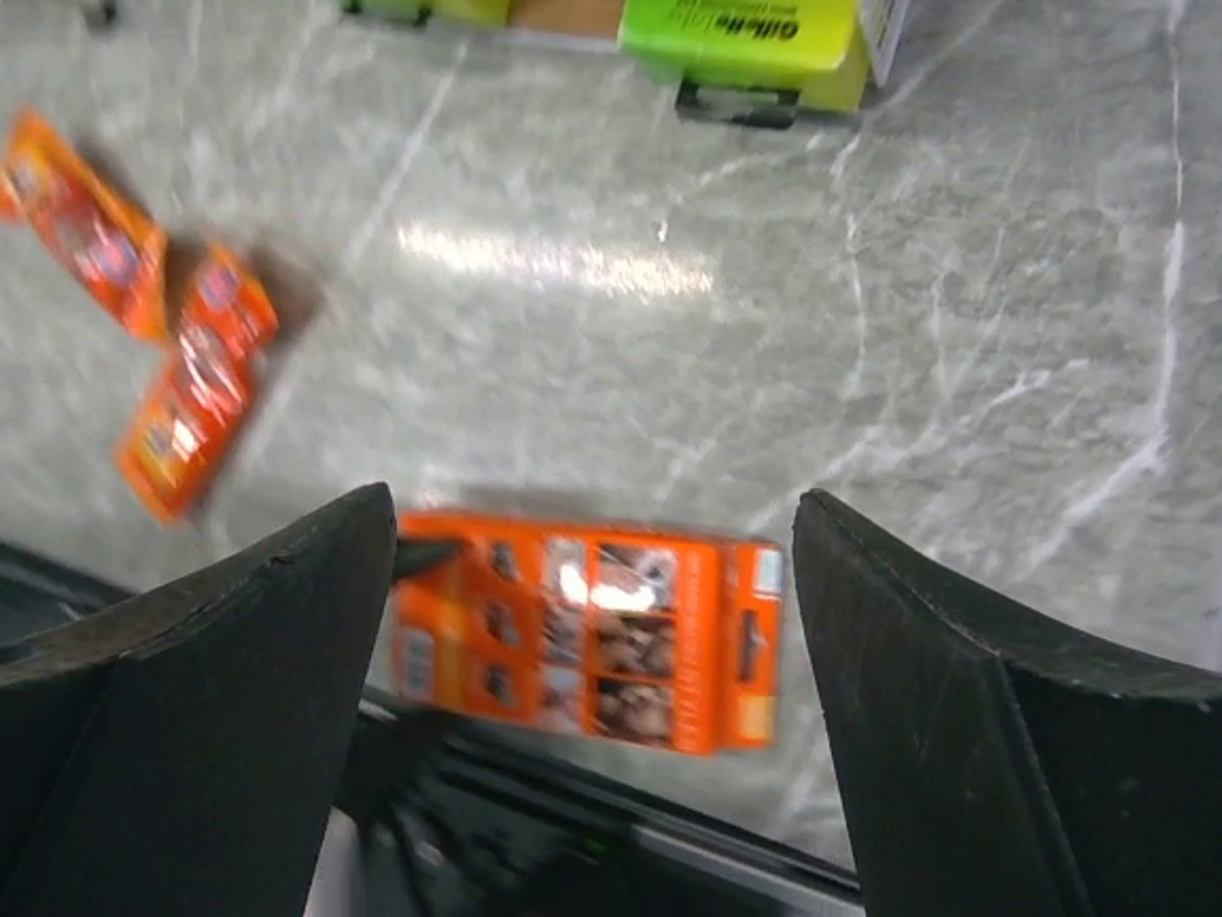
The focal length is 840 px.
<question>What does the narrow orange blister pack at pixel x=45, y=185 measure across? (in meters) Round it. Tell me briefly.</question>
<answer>About 0.06 meters across.</answer>
